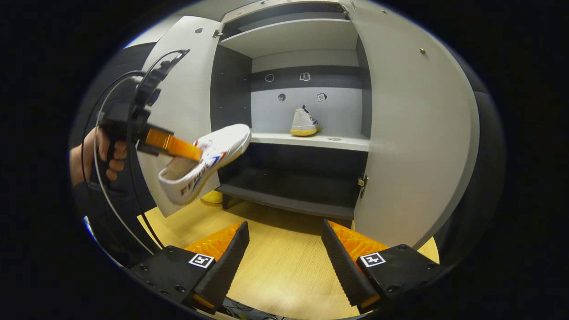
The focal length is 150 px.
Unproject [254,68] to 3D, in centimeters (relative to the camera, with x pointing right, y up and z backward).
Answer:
(-13.9, 49.0, -54.7)

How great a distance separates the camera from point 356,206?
0.324 meters

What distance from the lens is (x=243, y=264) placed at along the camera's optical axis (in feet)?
0.864

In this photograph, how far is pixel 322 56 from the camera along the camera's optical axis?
0.439 metres

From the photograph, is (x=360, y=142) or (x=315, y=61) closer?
(x=360, y=142)

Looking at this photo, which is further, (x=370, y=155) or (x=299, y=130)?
(x=299, y=130)

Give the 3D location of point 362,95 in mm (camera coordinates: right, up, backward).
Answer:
(295, 283, -441)

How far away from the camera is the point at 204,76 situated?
345 millimetres

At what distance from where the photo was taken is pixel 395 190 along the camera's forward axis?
0.147 meters

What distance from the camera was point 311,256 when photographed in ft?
0.972

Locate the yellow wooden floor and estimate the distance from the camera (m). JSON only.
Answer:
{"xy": [275, 265], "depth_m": 0.269}

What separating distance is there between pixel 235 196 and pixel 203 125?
0.274m

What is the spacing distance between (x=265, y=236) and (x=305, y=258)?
5.56 inches

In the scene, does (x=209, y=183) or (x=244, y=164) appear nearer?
(x=209, y=183)

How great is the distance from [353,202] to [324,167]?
0.233m

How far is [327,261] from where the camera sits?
272mm

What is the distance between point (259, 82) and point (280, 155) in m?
0.397

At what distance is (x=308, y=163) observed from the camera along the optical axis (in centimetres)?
59.1
